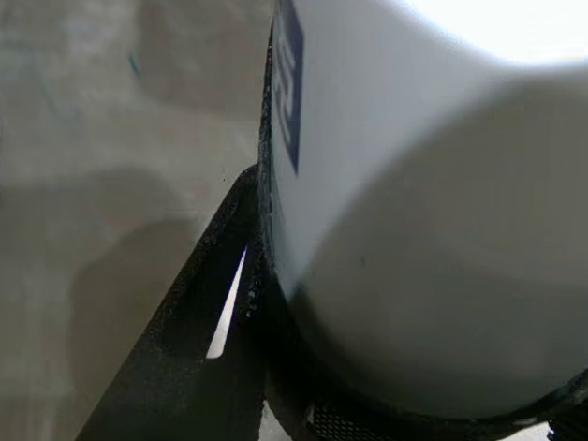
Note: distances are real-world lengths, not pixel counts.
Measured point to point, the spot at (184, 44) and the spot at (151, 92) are 1.4 inches apart.
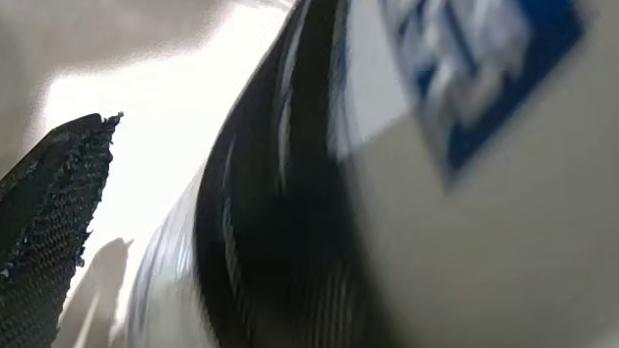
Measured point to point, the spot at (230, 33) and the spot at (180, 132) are 2.3 inches apart.
